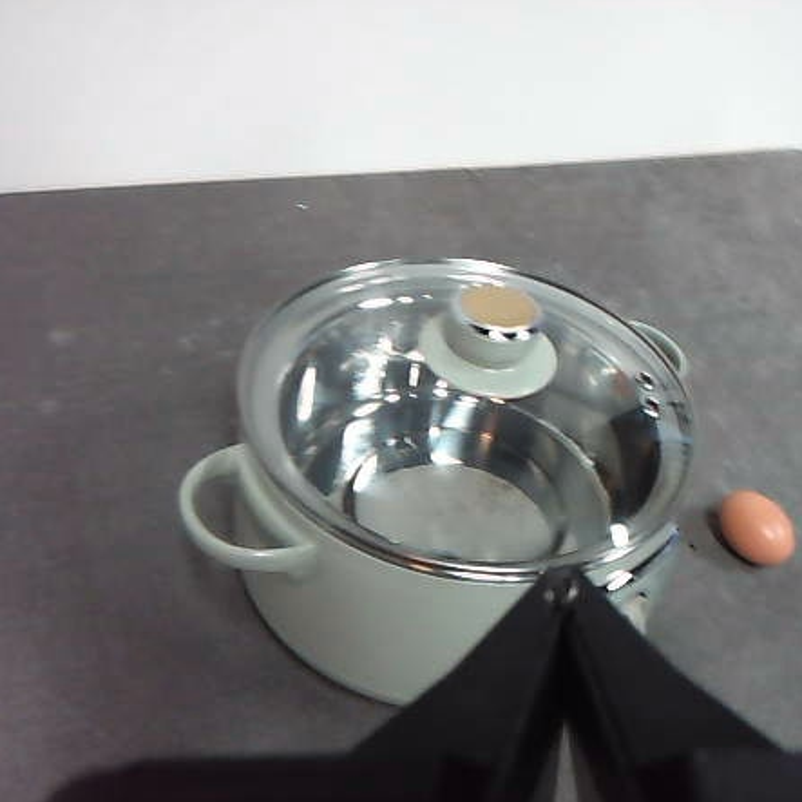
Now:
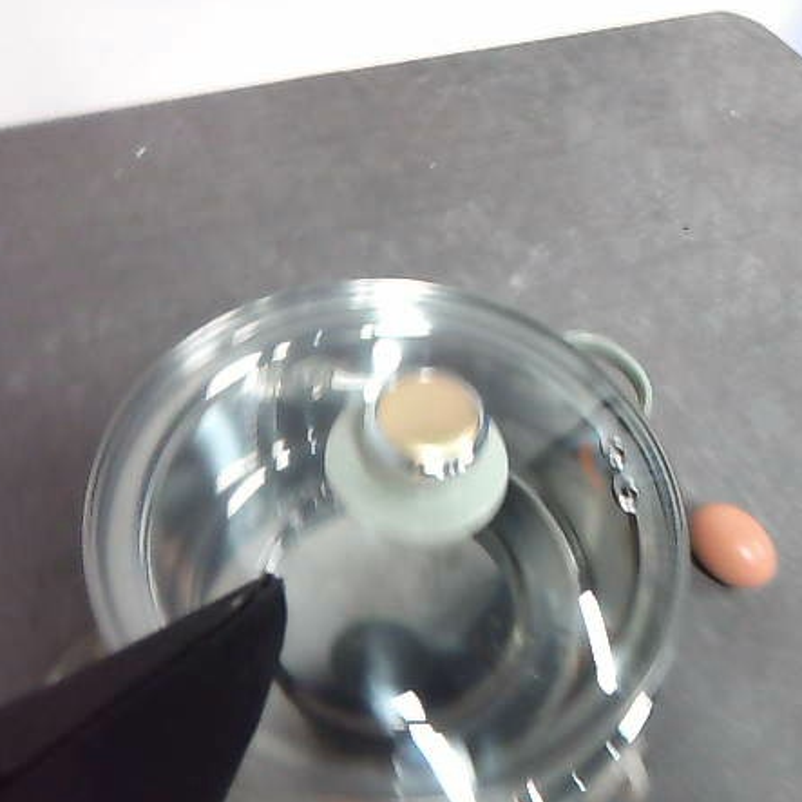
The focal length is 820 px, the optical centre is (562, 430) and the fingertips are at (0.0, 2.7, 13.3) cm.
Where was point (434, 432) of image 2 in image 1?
[500, 322]
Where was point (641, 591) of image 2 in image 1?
[658, 486]
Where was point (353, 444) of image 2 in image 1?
[443, 333]
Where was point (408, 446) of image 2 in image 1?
[480, 322]
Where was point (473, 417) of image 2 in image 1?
[530, 314]
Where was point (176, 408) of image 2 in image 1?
[324, 315]
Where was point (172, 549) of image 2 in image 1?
[303, 422]
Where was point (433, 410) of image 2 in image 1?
[501, 307]
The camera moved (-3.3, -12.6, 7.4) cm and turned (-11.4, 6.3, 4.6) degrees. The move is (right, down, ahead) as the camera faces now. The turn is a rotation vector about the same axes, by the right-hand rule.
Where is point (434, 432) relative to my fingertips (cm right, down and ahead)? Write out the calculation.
In image 1: (500, 322)
Lens distortion: small
With the camera's turn undone = (500, 322) rotated by (11.4, -6.3, -4.6) degrees = (387, 156)
Shift in y = 156 − 432 = -276 px
Pixels from centre = 156 − 430 = -274 px
Depth = (focal length × move down − pixels from centre × move ahead) / shift = (820 × (-12.6) − (-274) × 7.4) / (-276) = (-10332 − (-2027.6)) / (-276) = -8304.4 / (-276) = 30.1 cm
Right of the camera = (x − centre x) × depth / focal length = (434 − 562) × 30.1 / 820 = -4.7 cm
Down from the camera = (y − centre y) × depth / focal length = (432 − 430) × 30.1 / 820 = 0.1 cm
Offset = (right, down, depth) − fingertips = (-4.7, 0.1, 30.1) − (0.0, 2.7, 13.3) = (-4.7, -2.6, 16.8) cm
Between the fingers? no
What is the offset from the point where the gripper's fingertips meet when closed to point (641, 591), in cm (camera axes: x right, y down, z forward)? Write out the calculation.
In image 1: (658, 486)
Lens distortion: small
With the camera's turn undone = (658, 486) rotated by (11.4, -6.3, -4.6) degrees = (565, 318)
Shift in y = 318 − 591 = -273 px
Pixels from centre = 318 − 430 = -112 px
Depth = (focal length × move down − pixels from centre × move ahead) / shift = (820 × (-12.6) − (-112) × 7.4) / (-273) = (-10332 − (-828.8)) / (-273) = -9503.2 / (-273) = 34.8 cm
Right of the camera = (x − centre x) × depth / focal length = (641 − 562) × 34.8 / 820 = 3.4 cm
Down from the camera = (y − centre y) × depth / focal length = (591 − 430) × 34.8 / 820 = 6.8 cm
Offset = (right, down, depth) − fingertips = (3.4, 6.8, 34.8) − (0.0, 2.7, 13.3) = (3.4, 4.1, 21.5) cm
Between the fingers? no
